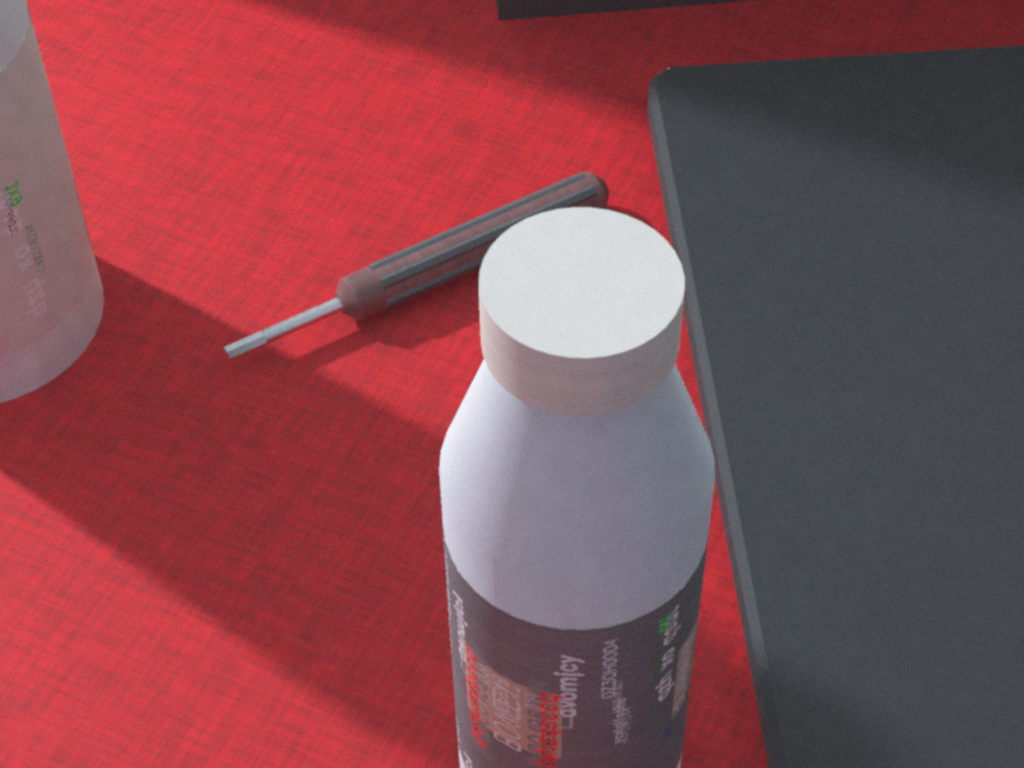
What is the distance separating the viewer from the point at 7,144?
1.302ft

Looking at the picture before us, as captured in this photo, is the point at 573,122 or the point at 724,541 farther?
the point at 573,122

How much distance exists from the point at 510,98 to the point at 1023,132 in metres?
0.138

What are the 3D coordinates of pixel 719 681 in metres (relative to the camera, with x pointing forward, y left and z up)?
(0.393, -0.044, -0.063)

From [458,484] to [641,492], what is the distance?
30mm

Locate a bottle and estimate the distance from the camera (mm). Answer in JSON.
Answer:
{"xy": [576, 503], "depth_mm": 282}

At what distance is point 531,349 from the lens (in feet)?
0.858

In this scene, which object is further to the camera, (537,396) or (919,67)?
(919,67)

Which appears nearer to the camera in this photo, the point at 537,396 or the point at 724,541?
the point at 537,396

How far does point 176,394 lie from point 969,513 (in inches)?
7.38

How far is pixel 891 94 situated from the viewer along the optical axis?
494 millimetres

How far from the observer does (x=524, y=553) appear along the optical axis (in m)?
0.289

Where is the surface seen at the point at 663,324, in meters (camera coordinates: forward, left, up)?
(0.264, -0.022, 0.008)

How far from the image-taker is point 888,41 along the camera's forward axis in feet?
1.727

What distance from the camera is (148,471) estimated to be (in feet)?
1.414

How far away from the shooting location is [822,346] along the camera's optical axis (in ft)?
1.435

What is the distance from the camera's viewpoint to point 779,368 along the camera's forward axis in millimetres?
433

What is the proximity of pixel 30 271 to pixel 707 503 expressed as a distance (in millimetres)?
194
